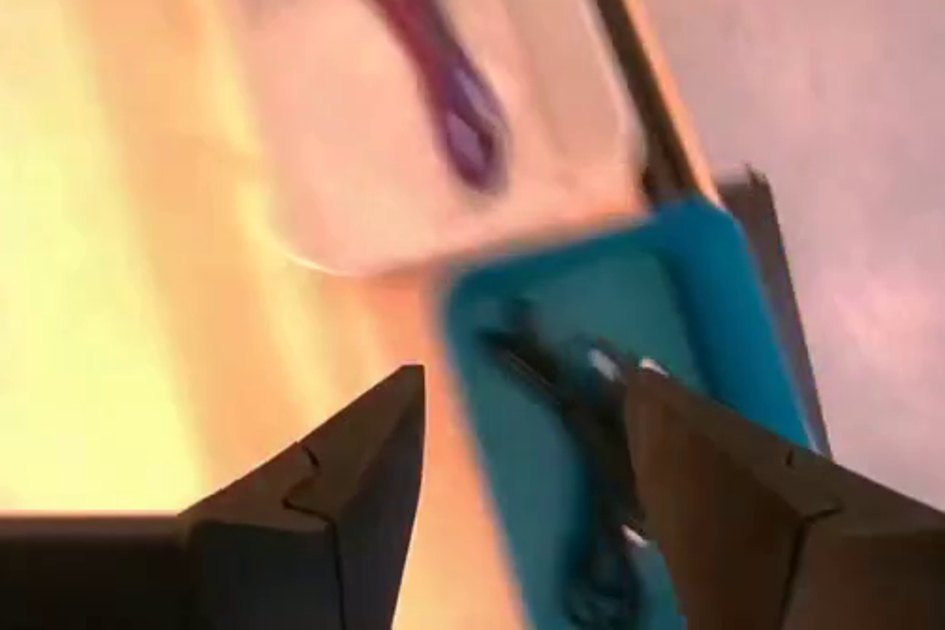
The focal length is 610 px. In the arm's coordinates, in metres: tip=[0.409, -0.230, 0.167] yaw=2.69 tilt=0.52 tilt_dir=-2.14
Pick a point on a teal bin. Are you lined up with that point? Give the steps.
Teal bin: at (731, 331)
Spot straight below the gripper: (470, 387)
Error right in the picture ≈ 0.109 m
Error up in the picture ≈ 0.024 m
Picture right, in the arm's axes = (cos(yaw), sin(yaw)) = (cos(2.69), sin(2.69)) = (-0.900, 0.436)
Picture up, in the arm's axes = (-sin(yaw), cos(yaw)) = (-0.436, -0.900)
Move = error right * picture right + error up * picture up = 0.109 * (-0.900, 0.436) + 0.024 * (-0.436, -0.900) = (-0.109, 0.026) m
Target = tip + move = (0.409, -0.230) + (-0.109, 0.026) = (0.300, -0.204) m
Distance to move = sqrt((-0.109)^2 + 0.026^2) = 0.112 m
Lined up (within 0.02 m)? 0.112 >= 0.02, so no
